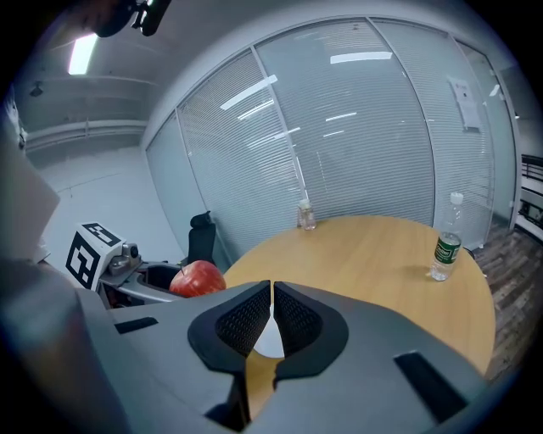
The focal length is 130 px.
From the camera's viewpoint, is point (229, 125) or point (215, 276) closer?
point (215, 276)

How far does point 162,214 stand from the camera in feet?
5.61

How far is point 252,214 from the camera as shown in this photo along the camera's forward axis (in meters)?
1.16

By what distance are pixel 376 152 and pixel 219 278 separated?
1059mm

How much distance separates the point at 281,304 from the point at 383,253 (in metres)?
0.47

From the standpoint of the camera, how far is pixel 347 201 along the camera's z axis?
842mm

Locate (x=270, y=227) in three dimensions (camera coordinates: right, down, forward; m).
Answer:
(-0.018, 0.091, 1.137)

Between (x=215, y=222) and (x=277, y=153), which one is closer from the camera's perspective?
(x=277, y=153)

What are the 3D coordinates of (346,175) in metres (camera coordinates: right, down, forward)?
(0.512, -0.293, 0.790)

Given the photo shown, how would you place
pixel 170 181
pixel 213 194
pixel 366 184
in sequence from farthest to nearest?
1. pixel 170 181
2. pixel 213 194
3. pixel 366 184

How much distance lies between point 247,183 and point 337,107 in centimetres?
89.9

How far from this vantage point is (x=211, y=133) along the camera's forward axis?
1023mm

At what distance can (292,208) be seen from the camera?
101.4cm

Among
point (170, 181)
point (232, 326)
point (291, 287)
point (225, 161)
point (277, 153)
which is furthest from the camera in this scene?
point (170, 181)

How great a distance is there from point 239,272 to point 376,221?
2.363 feet

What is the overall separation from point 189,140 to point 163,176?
0.79 metres

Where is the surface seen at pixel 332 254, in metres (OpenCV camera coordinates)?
(0.233, 0.145, 0.462)

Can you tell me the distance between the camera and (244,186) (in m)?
1.09

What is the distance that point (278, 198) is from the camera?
1.02 m

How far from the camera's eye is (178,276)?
137mm

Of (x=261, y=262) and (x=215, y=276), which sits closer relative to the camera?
(x=215, y=276)

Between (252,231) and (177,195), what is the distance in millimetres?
1159

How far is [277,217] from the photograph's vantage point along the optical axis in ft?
3.55
